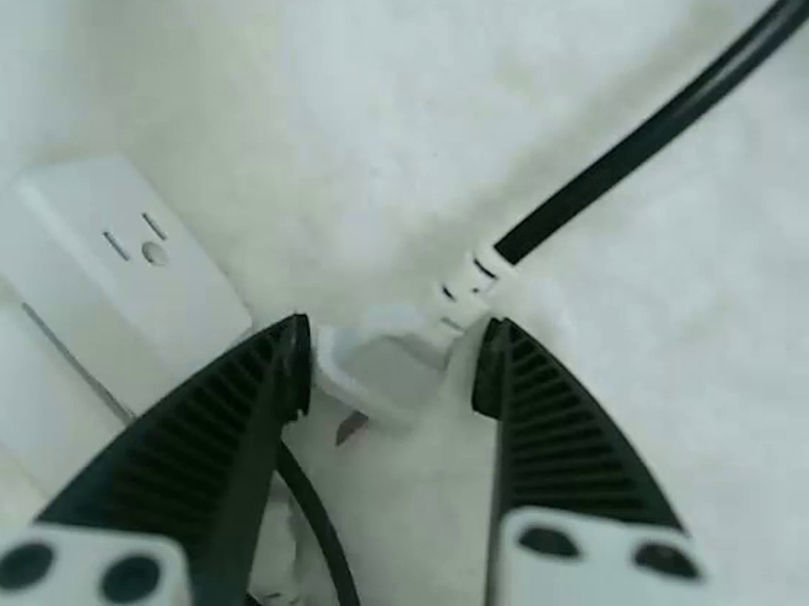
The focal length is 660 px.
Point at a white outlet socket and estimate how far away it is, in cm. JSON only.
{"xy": [86, 242], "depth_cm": 12.2}
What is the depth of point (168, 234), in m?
0.140
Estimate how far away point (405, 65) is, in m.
0.123
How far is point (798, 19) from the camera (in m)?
0.094
